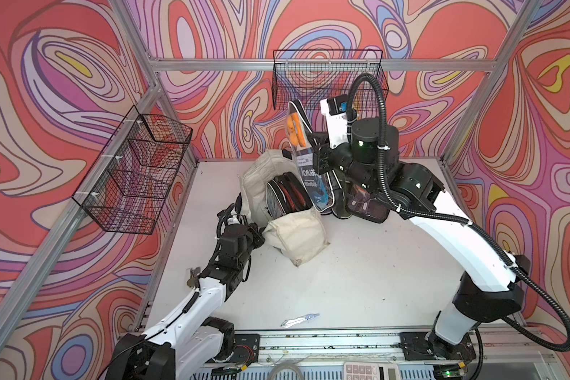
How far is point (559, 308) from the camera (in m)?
0.380
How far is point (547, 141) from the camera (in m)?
0.736
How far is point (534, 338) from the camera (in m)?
0.431
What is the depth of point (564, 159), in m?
0.683
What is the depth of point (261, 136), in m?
1.171
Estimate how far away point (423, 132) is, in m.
1.167
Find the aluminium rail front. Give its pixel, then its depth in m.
(393, 342), 0.777 m
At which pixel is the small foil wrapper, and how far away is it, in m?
(289, 322), 0.792 m
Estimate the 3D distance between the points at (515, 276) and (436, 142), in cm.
90.3
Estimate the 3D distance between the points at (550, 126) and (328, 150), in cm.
67.7
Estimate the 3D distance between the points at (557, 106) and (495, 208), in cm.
37.8
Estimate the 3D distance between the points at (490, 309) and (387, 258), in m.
0.493
